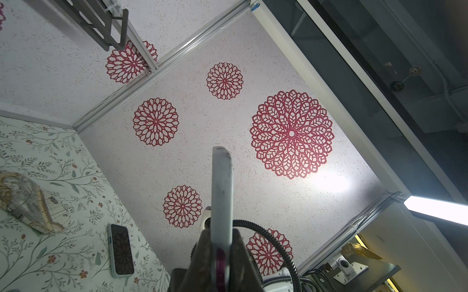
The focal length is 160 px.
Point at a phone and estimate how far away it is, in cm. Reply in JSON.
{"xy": [122, 269], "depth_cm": 45.4}
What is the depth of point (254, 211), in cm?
72.1
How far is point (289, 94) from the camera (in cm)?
75.8
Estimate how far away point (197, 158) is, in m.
0.732
